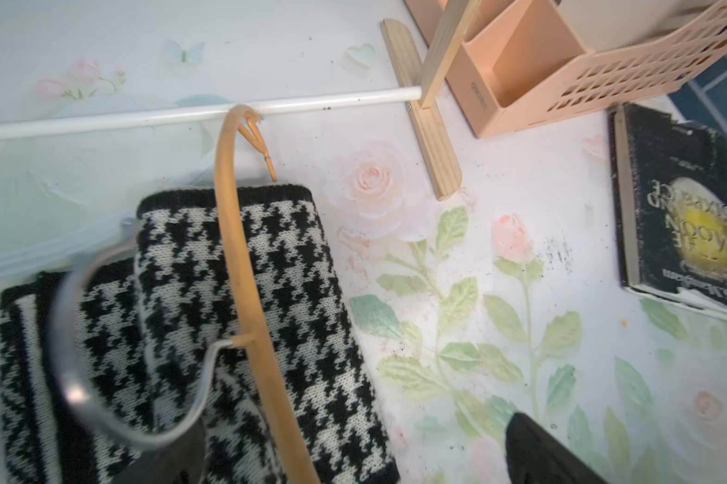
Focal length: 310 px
If the robot picked up the dark book, it would carry it to the peach file organizer @ (526, 77) by moving it to the left in the frame.
The peach file organizer @ (526, 77) is the target; the vertical direction the dark book needs to travel in the image is up.
